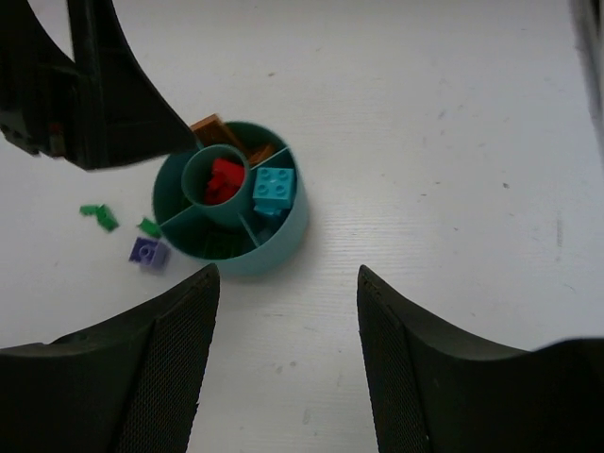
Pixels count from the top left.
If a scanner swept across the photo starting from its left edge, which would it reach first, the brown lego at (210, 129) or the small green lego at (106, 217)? The small green lego.
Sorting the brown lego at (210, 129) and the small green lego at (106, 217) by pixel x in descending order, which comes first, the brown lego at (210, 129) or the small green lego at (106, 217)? The brown lego.
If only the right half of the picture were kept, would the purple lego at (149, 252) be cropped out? Yes.
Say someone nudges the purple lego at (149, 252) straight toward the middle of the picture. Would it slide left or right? Right.
